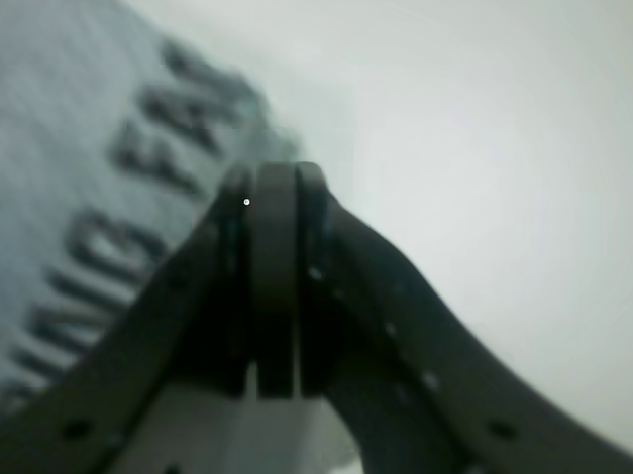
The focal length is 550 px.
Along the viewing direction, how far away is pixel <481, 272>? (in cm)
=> It's roughly 22.0 centimetres from the lens.
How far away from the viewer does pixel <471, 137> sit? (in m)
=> The camera is 0.221 metres from pixel <471, 137>.
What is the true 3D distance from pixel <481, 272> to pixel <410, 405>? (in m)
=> They're about 0.162 metres apart.
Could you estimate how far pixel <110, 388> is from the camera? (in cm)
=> 6.4 centimetres from the camera.
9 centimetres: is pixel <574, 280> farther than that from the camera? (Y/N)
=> Y
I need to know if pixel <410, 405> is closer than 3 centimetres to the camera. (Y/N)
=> N
